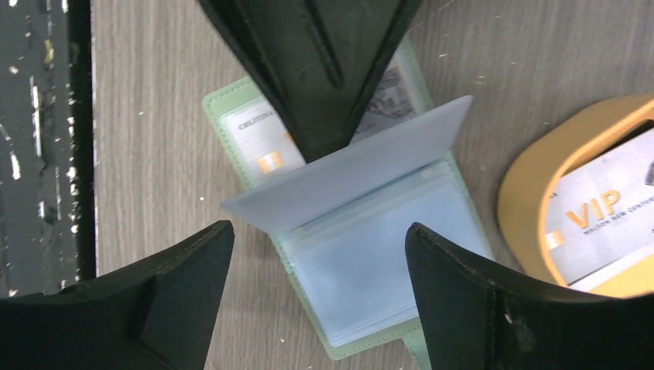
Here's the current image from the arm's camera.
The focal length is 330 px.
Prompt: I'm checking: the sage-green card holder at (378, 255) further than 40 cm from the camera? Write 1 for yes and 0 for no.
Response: 0

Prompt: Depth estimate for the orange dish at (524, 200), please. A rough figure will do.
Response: 14 cm or so.

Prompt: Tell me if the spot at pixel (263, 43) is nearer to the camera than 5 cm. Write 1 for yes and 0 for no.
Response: 0

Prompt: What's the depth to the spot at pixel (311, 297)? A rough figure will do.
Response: It's about 18 cm away.

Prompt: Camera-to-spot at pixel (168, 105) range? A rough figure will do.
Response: I'd estimate 17 cm.

